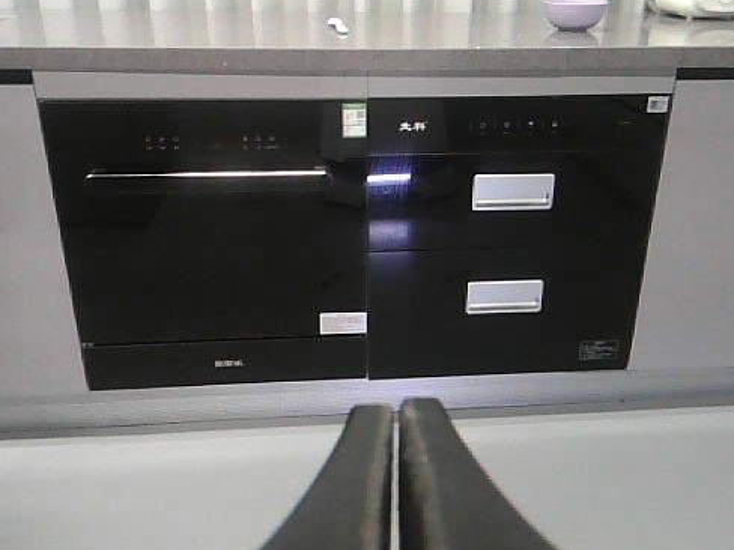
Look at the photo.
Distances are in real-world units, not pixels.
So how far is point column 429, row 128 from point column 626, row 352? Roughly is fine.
0.7 metres
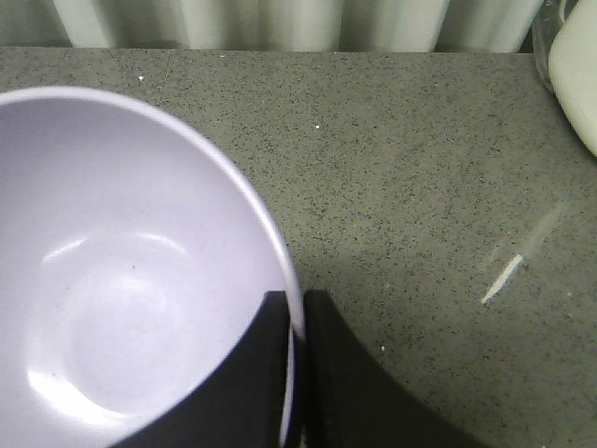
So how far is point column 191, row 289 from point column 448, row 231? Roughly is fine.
0.3 metres
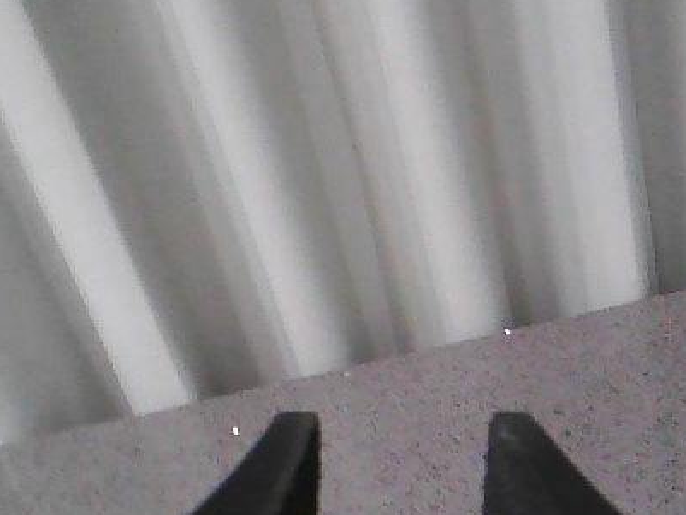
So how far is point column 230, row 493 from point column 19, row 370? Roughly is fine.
0.7 metres
